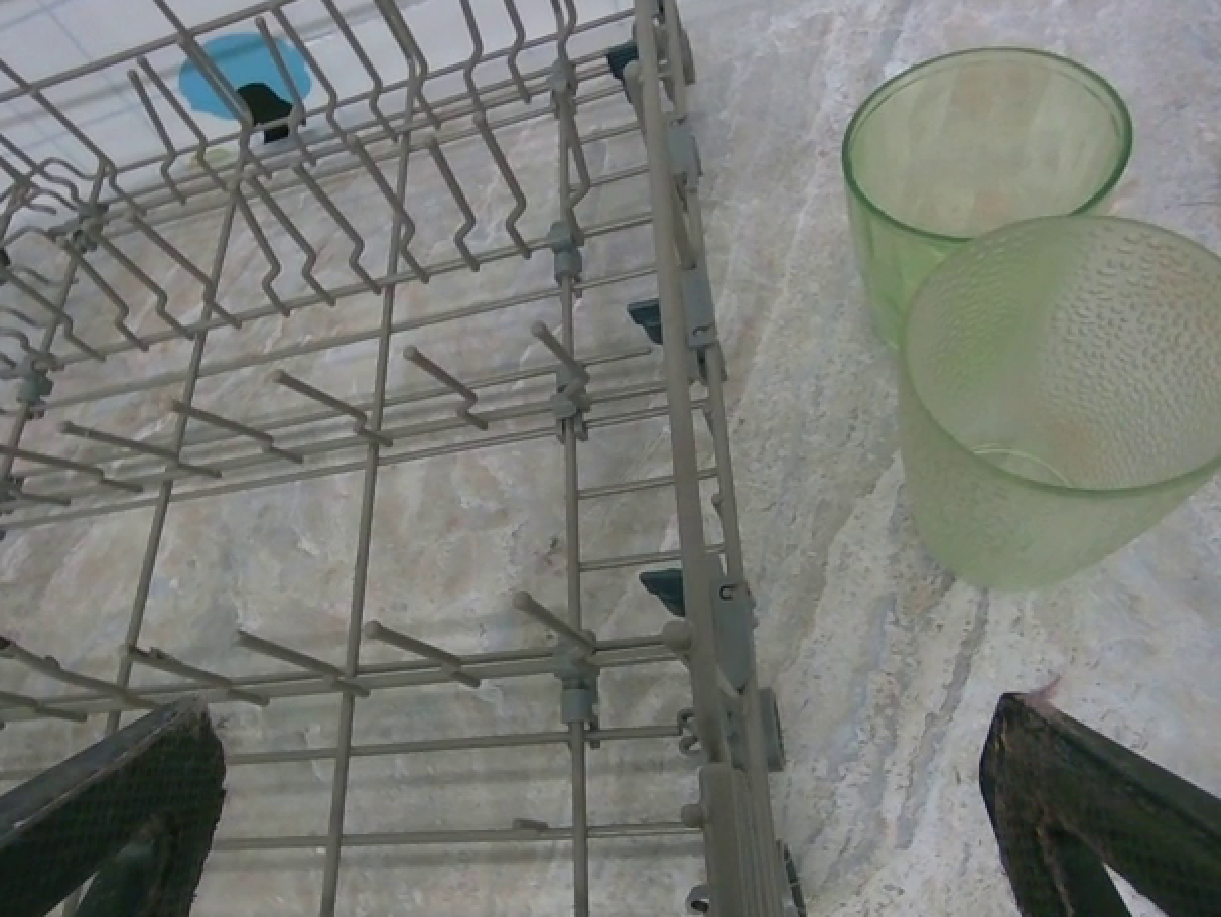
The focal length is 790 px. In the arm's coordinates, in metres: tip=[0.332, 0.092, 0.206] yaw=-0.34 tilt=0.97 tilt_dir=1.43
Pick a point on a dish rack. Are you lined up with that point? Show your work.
Dish rack: at (426, 279)
Going straight down, the gripper lands at: (769, 824)
Offset right in the image ≈ -0.149 m
Offset up in the image ≈ 0.262 m
Image right, in the arm's axes = (cos(yaw), sin(yaw)) = (cos(-0.34), sin(-0.34)) = (0.943, -0.333)
Image up, in the arm's axes = (-sin(yaw), cos(yaw)) = (0.333, 0.943)
Move = offset right · image right + offset up · image up = -0.149 · (0.943, -0.333) + 0.262 · (0.333, 0.943) = (-0.053, 0.297) m
Target = tip + move = (0.332, 0.092) + (-0.053, 0.297) = (0.279, 0.389) m
Length of the move = √((-0.053)² + 0.297²) = 0.302 m
Lined up (within 0.02 m)? 0.302 ≥ 0.02, so no
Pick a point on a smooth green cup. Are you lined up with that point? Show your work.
Smooth green cup: at (982, 140)
Going straight down, the gripper lands at: (769, 824)
Offset right in the image ≈ 0.108 m
Offset up in the image ≈ 0.223 m
Image right, in the arm's axes = (cos(yaw), sin(yaw)) = (cos(-0.34), sin(-0.34)) = (0.943, -0.333)
Image up, in the arm's axes = (-sin(yaw), cos(yaw)) = (0.333, 0.943)
Move = offset right · image right + offset up · image up = 0.108 · (0.943, -0.333) + 0.223 · (0.333, 0.943) = (0.176, 0.174) m
Target = tip + move = (0.332, 0.092) + (0.176, 0.174) = (0.508, 0.266) m
Length of the move = √(0.176² + 0.174²) = 0.247 m
Lined up (within 0.02 m)? 0.247 ≥ 0.02, so no
